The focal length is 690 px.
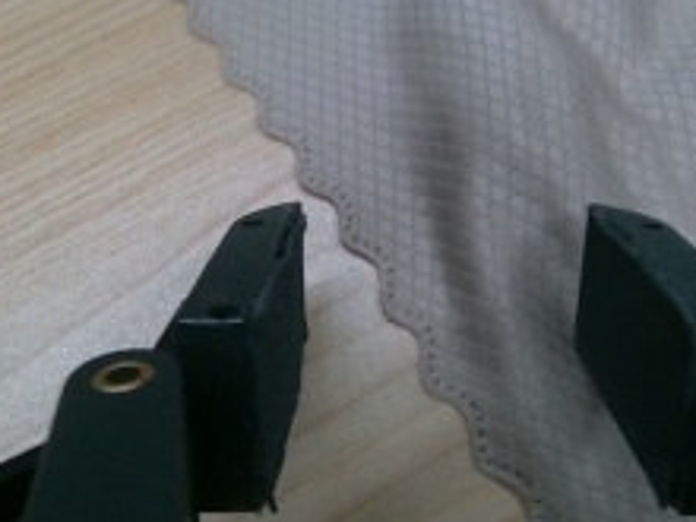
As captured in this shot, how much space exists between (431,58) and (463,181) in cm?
2.7

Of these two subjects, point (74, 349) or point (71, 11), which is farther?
point (71, 11)

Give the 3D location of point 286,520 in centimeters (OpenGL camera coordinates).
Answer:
(-0.9, -3.7, -10.1)

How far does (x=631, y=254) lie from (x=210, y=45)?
0.295 feet

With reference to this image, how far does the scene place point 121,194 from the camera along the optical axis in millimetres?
121

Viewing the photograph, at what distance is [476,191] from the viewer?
4.65 inches

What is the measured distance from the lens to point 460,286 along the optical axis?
0.112 meters

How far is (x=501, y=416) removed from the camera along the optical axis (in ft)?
0.342

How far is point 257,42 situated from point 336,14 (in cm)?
1.7

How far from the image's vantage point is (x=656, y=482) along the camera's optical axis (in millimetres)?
76

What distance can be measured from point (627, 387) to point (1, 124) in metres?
0.115

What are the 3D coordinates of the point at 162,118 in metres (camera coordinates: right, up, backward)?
(-0.034, 0.026, -0.126)

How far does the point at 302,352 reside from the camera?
0.108 metres

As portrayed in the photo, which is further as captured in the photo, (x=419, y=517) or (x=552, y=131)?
(x=552, y=131)

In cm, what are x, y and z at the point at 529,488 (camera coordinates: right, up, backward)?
(2.7, -3.3, -10.1)

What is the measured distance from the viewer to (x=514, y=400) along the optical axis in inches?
4.13

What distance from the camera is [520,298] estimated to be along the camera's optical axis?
0.363ft

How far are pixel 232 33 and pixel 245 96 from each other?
0.015 m

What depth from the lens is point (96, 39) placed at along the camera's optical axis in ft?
0.439

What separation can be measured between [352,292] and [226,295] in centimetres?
4.2

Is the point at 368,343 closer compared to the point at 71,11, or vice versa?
the point at 368,343
